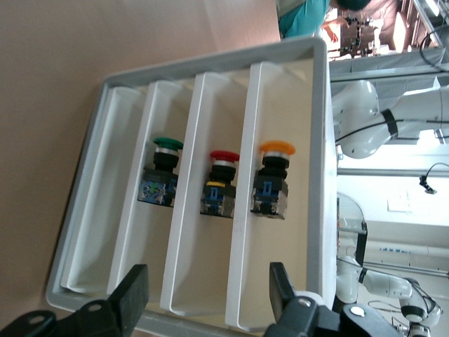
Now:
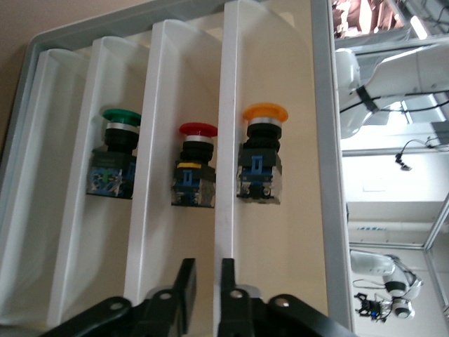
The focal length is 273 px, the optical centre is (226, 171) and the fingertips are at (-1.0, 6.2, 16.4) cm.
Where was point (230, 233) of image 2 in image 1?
[242, 239]
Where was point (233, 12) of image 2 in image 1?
[257, 72]
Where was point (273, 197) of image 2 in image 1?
[278, 214]
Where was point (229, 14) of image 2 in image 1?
[254, 73]
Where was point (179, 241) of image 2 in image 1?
[206, 241]
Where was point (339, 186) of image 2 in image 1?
[322, 210]
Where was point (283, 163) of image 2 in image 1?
[290, 187]
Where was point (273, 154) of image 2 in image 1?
[280, 181]
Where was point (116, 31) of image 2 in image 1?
[167, 76]
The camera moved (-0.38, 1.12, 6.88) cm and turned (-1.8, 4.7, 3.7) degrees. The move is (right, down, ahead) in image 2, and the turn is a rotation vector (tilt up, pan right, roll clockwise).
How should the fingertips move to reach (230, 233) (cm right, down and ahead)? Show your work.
Match in image 1: (242, 239)
Lens distortion: small
Without the rotation = (242, 239) rotated by (1.8, -4.7, -3.7) degrees = (224, 229)
Parallax in x = 224 - 230 = -6 px, too small to triangulate
Depth by eye ≈ 17.0 cm
Right of the camera = (x - centre x) * depth / focal length = (230 - 226) * 17.0 / 273 = 0.2 cm
Down from the camera = (y - centre y) * depth / focal length = (233 - 171) * 17.0 / 273 = 3.9 cm
Offset = (right, down, depth) - fingertips = (0.2, 3.9, 17.0) - (-1.0, 6.2, 16.4) = (1.2, -2.3, 0.6) cm
If I closed now, would that point be between the fingertips? no
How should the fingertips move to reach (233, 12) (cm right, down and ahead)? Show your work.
Match in image 1: (257, 72)
Lens distortion: small
Without the rotation = (257, 72) rotated by (1.8, -4.7, -3.7) degrees = (228, 62)
Parallax in y = 62 - 12 = 50 px
Pixels from centre = 62 - 171 = -109 px
Depth = (focal length * move down - pixels from centre * move ahead) / parallax = (273 * 1.12 - (-109) * 6.88) / 50 = (305.76 - (-749.92)) / 50 = 1055.68 / 50 = 21.1 cm
Right of the camera = (x - centre x) * depth / focal length = (233 - 226) * 21.1 / 273 = 0.5 cm
Down from the camera = (y - centre y) * depth / focal length = (12 - 171) * 21.1 / 273 = -12.3 cm
Offset = (right, down, depth) - fingertips = (0.5, -12.3, 21.1) - (-1.0, 6.2, 16.4) = (1.5, -18.5, 4.7) cm
If I closed now, would that point be between the fingertips? no
